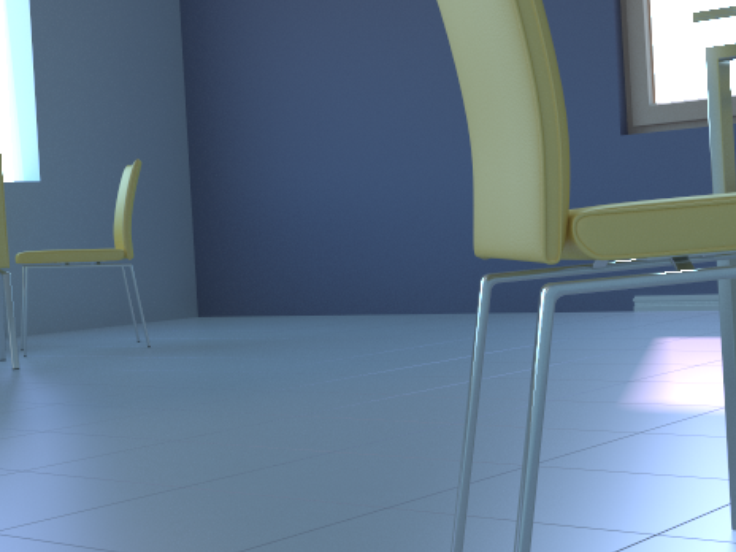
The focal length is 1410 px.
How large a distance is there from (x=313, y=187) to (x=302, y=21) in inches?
31.6

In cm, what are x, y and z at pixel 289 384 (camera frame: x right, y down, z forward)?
(-20, 27, 356)

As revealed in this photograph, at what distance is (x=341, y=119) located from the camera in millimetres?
6614

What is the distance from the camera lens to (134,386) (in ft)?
12.3

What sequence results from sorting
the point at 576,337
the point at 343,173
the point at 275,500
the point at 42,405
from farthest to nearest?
the point at 343,173 > the point at 576,337 > the point at 42,405 > the point at 275,500

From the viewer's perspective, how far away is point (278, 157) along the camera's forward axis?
6876 mm

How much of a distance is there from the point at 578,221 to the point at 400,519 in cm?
77

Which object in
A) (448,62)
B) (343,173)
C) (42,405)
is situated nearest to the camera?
(42,405)

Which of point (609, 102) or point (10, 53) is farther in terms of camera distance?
point (10, 53)

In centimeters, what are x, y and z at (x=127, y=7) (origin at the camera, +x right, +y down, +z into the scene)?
(-120, -134, 695)

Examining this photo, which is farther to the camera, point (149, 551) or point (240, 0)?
point (240, 0)

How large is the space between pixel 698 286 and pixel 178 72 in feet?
9.90

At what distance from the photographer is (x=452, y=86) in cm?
621

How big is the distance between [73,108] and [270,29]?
103 cm

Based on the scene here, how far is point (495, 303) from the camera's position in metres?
6.14

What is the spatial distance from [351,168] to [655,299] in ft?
5.42

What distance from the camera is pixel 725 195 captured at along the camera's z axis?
1120 millimetres

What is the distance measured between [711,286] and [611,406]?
287 centimetres

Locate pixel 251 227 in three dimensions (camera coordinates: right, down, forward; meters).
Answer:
(-0.58, -0.24, 7.01)

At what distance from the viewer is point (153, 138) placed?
7.07 meters

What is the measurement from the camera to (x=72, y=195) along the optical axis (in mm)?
6646

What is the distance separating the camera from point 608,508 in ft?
5.89
